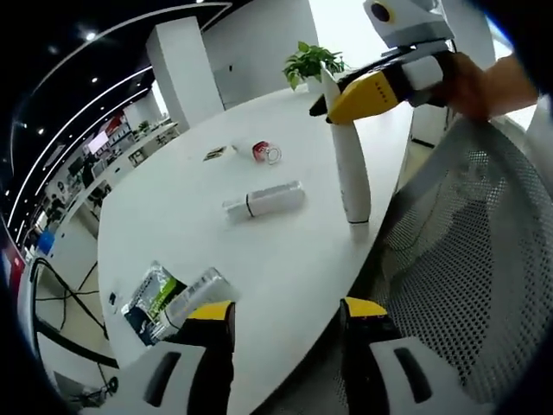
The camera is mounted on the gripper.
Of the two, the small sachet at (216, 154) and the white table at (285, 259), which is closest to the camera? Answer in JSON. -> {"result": "white table"}
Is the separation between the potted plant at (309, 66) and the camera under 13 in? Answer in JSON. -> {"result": false}
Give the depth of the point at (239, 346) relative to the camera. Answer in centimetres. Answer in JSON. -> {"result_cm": 14.7}
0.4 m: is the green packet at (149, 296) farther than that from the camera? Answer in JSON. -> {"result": false}
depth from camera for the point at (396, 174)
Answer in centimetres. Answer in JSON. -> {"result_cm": 27.7}
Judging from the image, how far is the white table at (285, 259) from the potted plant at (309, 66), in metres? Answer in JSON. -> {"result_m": 1.126}
